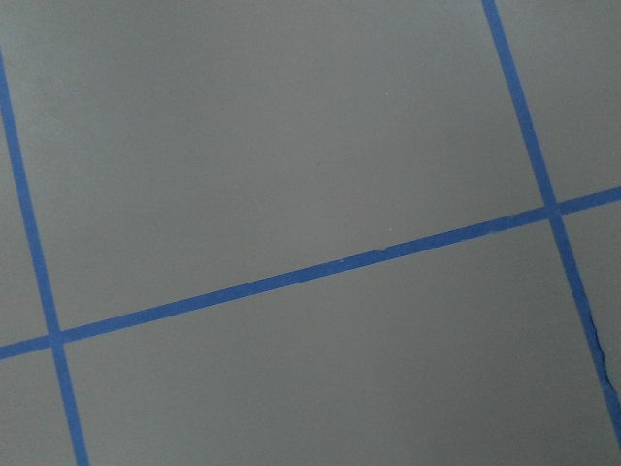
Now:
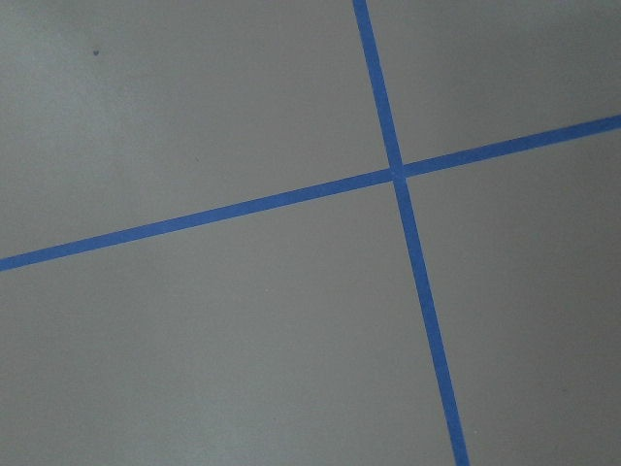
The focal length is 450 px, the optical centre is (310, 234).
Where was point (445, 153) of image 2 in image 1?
[104, 317]
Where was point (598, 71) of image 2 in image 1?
[238, 239]
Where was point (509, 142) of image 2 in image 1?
[161, 306]
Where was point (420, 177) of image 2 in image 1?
[82, 340]
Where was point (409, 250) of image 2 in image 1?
[73, 412]
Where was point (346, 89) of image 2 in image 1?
[14, 257]
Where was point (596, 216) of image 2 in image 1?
[240, 374]
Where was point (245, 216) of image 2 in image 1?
out of view
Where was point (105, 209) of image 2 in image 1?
out of view
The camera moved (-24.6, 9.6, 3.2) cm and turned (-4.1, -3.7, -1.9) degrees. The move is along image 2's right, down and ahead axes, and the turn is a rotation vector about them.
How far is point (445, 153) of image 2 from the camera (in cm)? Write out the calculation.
Match in image 1: (104, 317)
Lens distortion: small
Without the rotation = (104, 317) rotated by (4.1, 3.7, 1.9) degrees = (138, 276)
Disparity in x = 138 - 445 = -307 px
Pixels from centre = 138 - 310 = -172 px
Depth = (focal length * move right - pixels from centre * move ahead) / disparity = (450 * (-24.6) - (-172) * 3.2) / (-307) = (-11070 - (-550.4)) / (-307) = -10519.6 / (-307) = 34.3 cm
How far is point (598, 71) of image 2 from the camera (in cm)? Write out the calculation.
Match in image 1: (238, 239)
Lens distortion: small
Without the rotation = (238, 239) rotated by (4.1, 3.7, 1.9) degrees = (268, 205)
Disparity in x = 268 - 598 = -330 px
Pixels from centre = 268 - 310 = -42 px
Depth = (focal length * move right - pixels from centre * move ahead) / disparity = (450 * (-24.6) - (-42) * 3.2) / (-330) = (-11070 - (-134.4)) / (-330) = -10935.6 / (-330) = 33.1 cm
